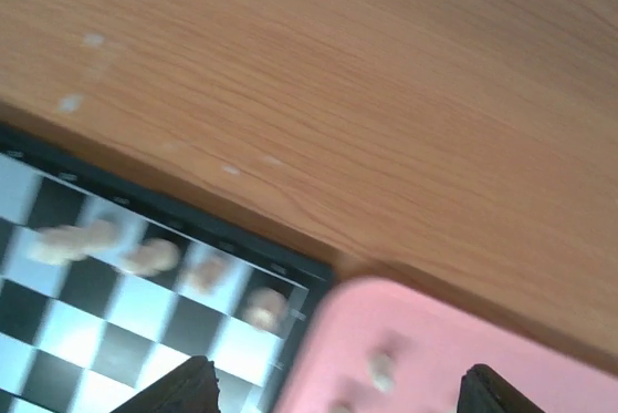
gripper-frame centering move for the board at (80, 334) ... left: 5.9 in, down: 3.4 in
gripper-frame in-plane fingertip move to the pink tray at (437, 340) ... right: 2.2 in, down: 3.9 in
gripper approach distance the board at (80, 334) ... 4.8 in
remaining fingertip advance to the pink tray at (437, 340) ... 5.3 in
